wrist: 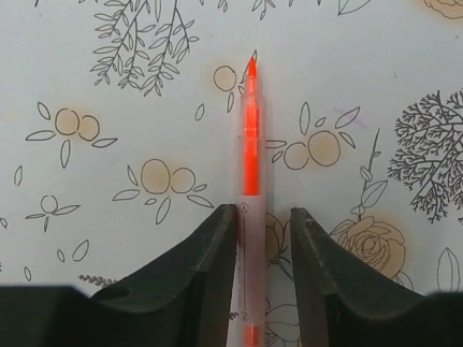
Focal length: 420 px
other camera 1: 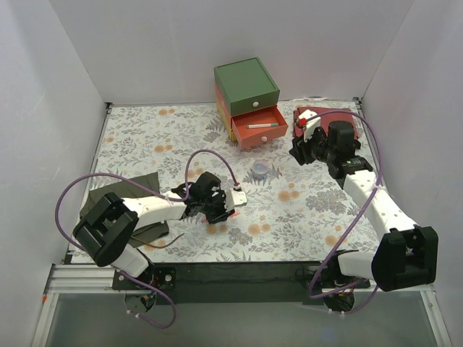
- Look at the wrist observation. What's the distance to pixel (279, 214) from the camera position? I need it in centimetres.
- 15.2 centimeters
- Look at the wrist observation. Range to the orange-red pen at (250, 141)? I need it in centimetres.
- 14.8 centimeters
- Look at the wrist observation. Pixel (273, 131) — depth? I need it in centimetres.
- 14.7 centimeters
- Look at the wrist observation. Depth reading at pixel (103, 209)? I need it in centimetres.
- 15.9 centimeters
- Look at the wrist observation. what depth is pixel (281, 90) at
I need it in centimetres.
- 14.4 centimeters
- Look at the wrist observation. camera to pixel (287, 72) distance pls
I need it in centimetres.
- 14.2 centimeters
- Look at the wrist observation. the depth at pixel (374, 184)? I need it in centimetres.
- 14.6 centimeters
